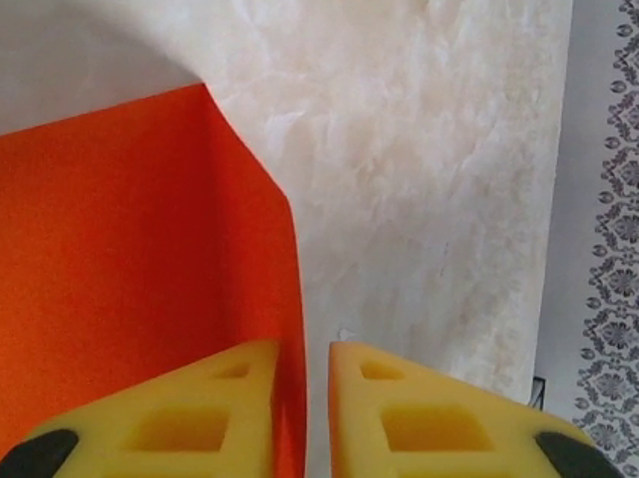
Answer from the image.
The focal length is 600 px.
You're trying to reach the paper at (53, 269). Move left or right? -> left
